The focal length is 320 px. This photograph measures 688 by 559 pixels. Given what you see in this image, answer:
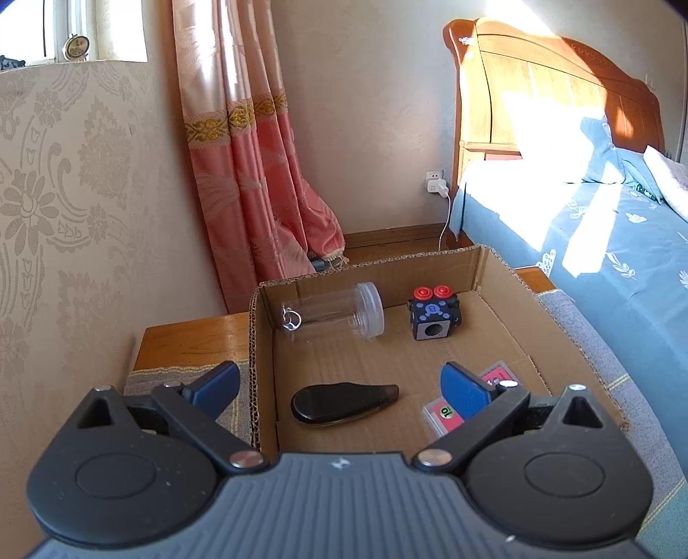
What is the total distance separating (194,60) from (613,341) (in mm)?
1084

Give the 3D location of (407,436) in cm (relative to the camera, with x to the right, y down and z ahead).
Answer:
(5.2, 11.4, 22.7)

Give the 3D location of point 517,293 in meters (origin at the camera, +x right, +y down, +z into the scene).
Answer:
(0.172, 0.003, 0.279)

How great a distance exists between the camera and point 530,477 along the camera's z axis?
0.047m

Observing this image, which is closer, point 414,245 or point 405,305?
point 405,305

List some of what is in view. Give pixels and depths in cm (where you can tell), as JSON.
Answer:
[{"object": "pink card pack", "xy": [443, 415], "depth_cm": 22.5}, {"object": "open cardboard box", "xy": [503, 266], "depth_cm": 29.8}, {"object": "clear jar", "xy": [333, 311]}, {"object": "black oval case", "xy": [342, 402], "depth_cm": 24.1}]

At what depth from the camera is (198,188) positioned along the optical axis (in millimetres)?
659

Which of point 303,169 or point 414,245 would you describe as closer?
point 303,169

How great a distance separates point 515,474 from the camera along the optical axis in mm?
49

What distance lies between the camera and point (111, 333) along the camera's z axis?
11.96 inches

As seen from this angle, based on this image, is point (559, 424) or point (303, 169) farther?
point (303, 169)

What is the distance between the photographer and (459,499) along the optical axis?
46 millimetres

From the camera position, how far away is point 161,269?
0.476 metres

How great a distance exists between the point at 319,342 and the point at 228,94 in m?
0.550

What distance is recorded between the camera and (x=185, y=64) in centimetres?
47.6

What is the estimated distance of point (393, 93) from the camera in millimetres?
1086

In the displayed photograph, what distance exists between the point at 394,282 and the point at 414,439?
15.9 centimetres

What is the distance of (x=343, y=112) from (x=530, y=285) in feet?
3.377
